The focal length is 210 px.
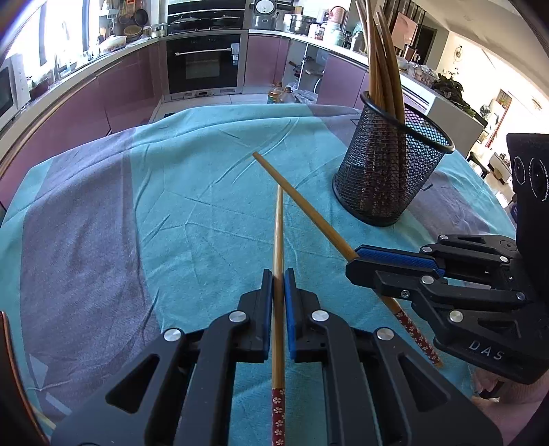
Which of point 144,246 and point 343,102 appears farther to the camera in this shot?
point 343,102

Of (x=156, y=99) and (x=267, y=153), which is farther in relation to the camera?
(x=156, y=99)

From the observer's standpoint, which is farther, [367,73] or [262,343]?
[367,73]

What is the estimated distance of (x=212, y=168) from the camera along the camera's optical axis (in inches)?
7.47

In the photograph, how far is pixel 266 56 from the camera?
5.694ft

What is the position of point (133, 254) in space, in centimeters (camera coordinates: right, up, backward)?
(-10.4, -2.4, -12.8)

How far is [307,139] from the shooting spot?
241mm

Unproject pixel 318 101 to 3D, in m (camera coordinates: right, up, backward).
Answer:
(0.293, 0.836, -1.275)

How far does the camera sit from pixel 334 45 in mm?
925

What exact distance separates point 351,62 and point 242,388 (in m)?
1.268

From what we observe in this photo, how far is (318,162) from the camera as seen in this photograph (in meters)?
0.218

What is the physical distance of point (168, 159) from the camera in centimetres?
18.7

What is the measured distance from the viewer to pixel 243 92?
6.709 feet

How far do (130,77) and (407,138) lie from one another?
154.5 cm

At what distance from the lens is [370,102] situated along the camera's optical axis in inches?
4.72

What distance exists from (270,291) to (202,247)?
6.9 cm

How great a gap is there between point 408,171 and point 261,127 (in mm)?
173

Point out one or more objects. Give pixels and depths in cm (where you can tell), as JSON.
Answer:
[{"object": "black mesh holder", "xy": [391, 161]}, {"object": "oven", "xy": [204, 63], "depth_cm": 162.9}]
